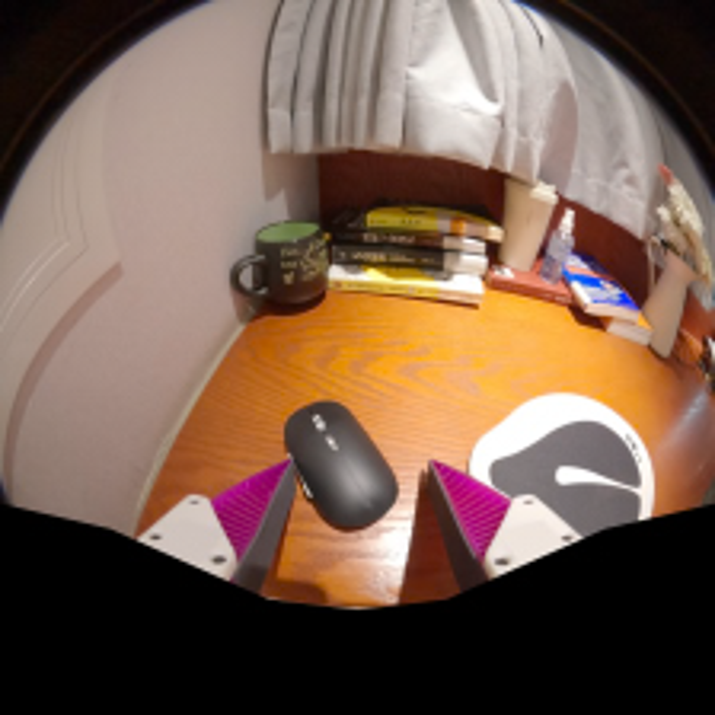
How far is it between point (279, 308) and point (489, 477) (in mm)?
314

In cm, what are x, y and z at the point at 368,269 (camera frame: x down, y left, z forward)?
(-12.2, -1.5, 38.1)

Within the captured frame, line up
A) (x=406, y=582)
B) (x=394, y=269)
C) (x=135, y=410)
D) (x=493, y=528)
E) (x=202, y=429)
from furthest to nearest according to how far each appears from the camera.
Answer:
(x=394, y=269), (x=202, y=429), (x=135, y=410), (x=406, y=582), (x=493, y=528)

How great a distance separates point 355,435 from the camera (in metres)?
0.191

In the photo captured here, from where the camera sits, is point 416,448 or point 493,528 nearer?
point 493,528

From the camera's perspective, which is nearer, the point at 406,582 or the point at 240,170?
the point at 406,582

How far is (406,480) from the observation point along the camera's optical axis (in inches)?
7.71

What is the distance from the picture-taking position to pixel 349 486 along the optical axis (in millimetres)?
165

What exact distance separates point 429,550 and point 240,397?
21.4 centimetres

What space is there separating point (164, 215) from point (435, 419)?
0.293 m

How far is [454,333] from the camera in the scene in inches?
12.53

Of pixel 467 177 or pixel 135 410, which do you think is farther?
pixel 467 177

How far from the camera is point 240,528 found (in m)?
0.084

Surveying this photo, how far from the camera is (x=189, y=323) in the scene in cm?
23.3

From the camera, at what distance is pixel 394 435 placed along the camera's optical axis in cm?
22.5

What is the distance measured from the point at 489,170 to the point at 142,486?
2.211ft

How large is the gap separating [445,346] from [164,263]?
0.962 feet

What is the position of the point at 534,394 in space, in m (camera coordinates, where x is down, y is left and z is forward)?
(0.039, -0.185, 0.248)

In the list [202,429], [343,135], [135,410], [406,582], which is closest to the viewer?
[406,582]

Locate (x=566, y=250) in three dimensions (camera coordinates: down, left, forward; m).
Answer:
(-0.169, -0.333, 0.326)

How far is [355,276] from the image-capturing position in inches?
14.67

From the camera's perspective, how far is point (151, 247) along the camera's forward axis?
0.162 m

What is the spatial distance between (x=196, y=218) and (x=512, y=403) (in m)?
0.353
